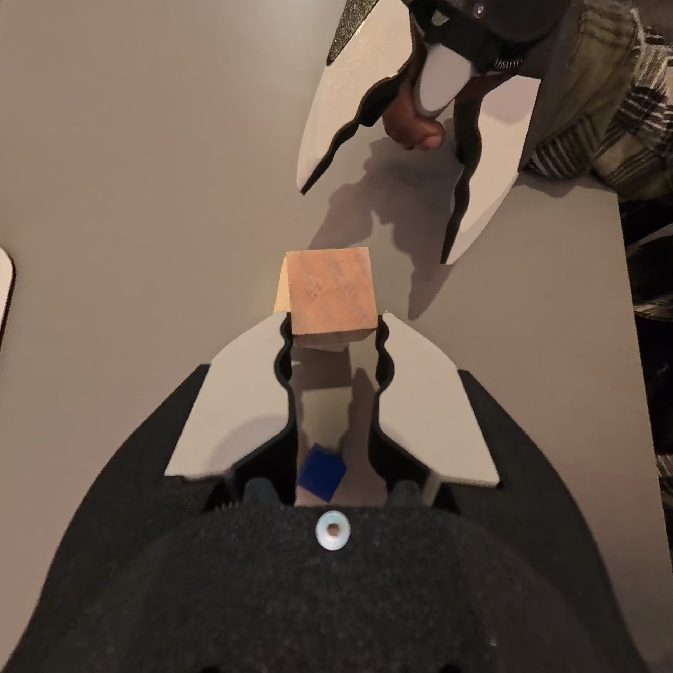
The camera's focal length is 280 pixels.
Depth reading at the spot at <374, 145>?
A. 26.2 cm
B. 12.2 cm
A. 26.2 cm
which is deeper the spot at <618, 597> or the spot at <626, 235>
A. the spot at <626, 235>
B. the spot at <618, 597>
A. the spot at <626, 235>
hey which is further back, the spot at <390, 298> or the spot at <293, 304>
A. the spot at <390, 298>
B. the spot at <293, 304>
A. the spot at <390, 298>
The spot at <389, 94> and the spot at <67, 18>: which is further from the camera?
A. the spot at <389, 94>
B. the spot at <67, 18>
B. the spot at <67, 18>
